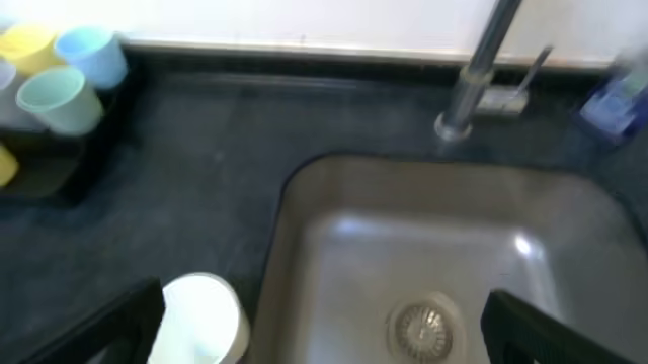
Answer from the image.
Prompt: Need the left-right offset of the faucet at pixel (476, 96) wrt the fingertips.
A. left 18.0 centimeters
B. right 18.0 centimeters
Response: B

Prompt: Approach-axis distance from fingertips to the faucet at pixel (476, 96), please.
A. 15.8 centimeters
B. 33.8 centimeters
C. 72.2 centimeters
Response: B

